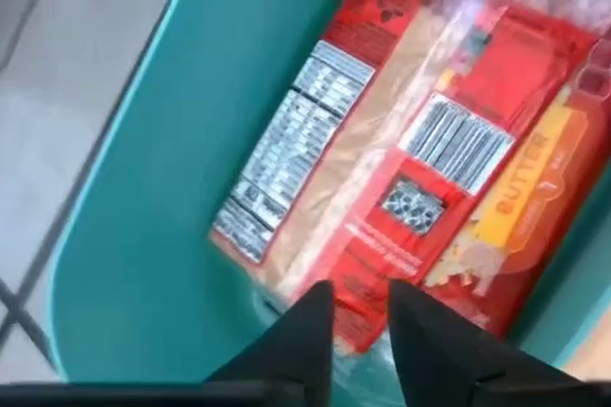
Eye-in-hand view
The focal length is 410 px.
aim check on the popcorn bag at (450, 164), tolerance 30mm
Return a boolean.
False

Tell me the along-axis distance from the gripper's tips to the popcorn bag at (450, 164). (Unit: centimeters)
7.2cm.

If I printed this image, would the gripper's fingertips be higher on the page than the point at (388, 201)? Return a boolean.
False.

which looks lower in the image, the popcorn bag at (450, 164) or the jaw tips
The jaw tips.

